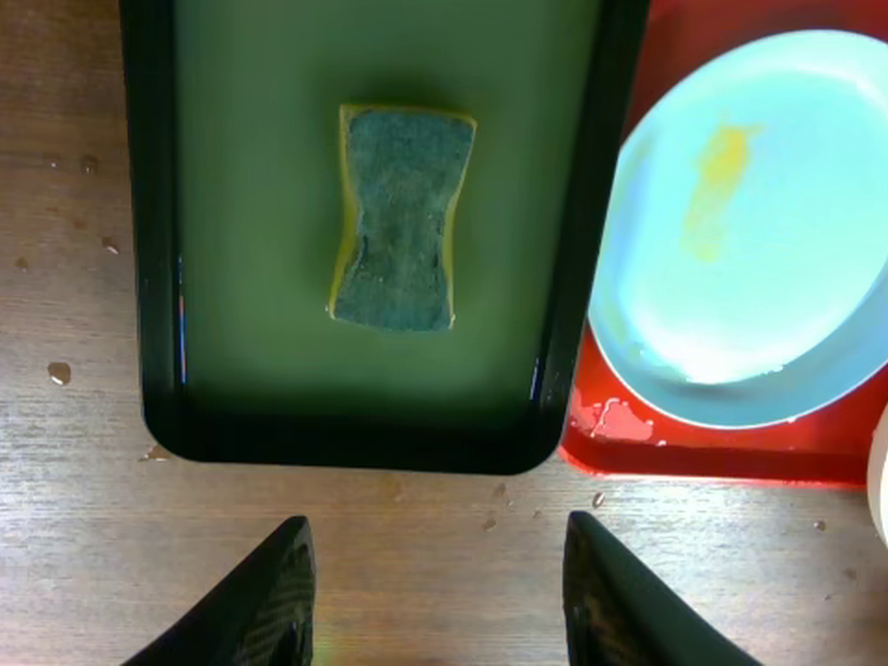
### With the gripper opened to 3 centimetres, will the sponge at (402, 145) fit between the fingers? Yes or no?
No.

### The sponge at (402, 145) — real length? (in centimetres) Digits only.
9.3

### What distance is the sponge at (402, 145) from the camera at? (in centimetres) Digits only.
24.0

### What's the depth of the blue plate at (794, 191) in this frame? (in centimetres) Digits only.
29.0

### How far is the sponge at (402, 145) from the blue plate at (794, 191)? (in centimetres) Digits only.
19.4

